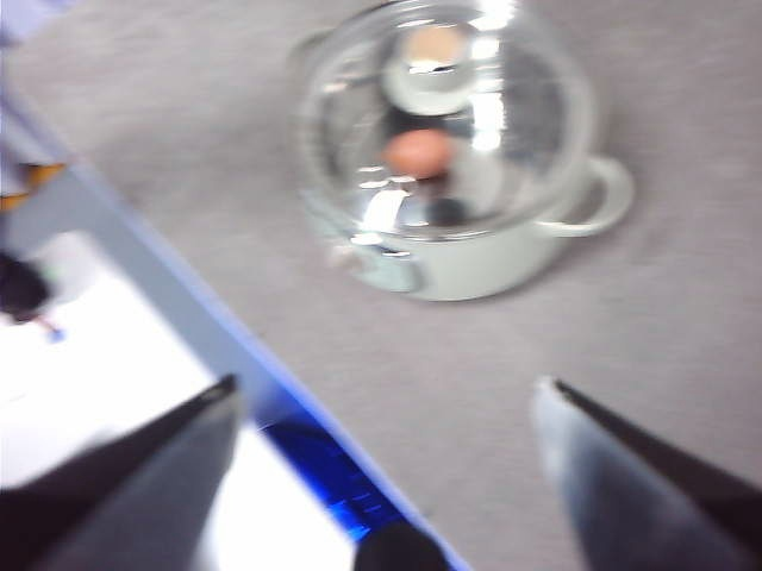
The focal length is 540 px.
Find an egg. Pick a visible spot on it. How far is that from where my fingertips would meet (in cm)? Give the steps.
Where the fingertips would meet: at (390, 387), depth ≈ 13.4 cm
Egg: at (419, 154), depth ≈ 43.8 cm
Ahead = object depth − fingertip depth = 43.8 − 13.4 = 30.4 cm
Right of the fingertips ≈ 2.4 cm
Down from the fingertips ≈ -13.2 cm
Total distance = √(ahead² + right² + down²) = √(30.4² + 2.4² + (-13.2)²) = 33.2 cm
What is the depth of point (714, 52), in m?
0.575
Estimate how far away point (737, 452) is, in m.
0.422
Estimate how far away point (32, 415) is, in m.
0.503
